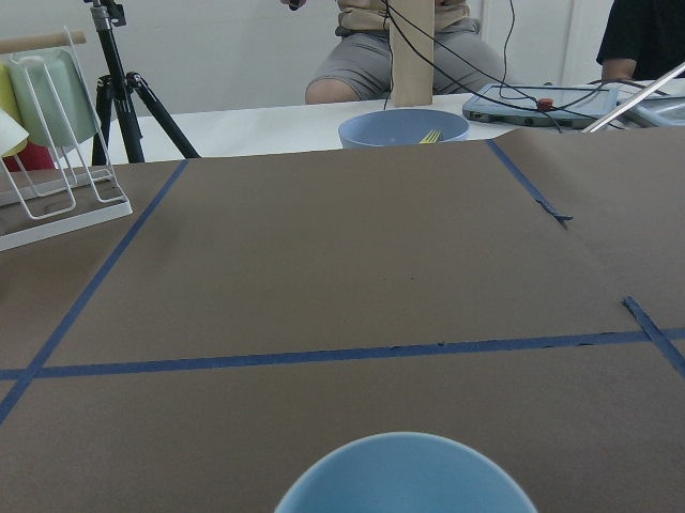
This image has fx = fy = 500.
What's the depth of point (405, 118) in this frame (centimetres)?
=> 83.3 cm
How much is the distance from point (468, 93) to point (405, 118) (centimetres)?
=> 54.0 cm
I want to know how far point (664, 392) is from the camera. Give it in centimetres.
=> 27.7 cm
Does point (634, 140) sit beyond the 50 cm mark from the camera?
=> yes
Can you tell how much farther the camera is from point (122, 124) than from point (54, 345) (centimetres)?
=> 41.6 cm
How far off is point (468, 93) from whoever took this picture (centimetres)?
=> 128.7 cm
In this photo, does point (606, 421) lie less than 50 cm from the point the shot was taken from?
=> yes
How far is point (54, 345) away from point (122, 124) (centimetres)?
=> 51.3 cm
